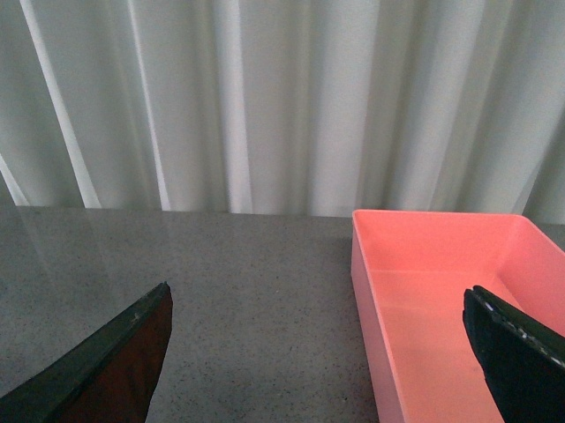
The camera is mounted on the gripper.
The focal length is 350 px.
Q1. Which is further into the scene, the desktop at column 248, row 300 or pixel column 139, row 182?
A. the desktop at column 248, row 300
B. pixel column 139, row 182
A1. B.

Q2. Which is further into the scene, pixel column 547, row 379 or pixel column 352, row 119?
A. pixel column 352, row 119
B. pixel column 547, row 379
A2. A.

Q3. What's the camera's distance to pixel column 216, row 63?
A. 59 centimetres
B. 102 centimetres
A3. A.

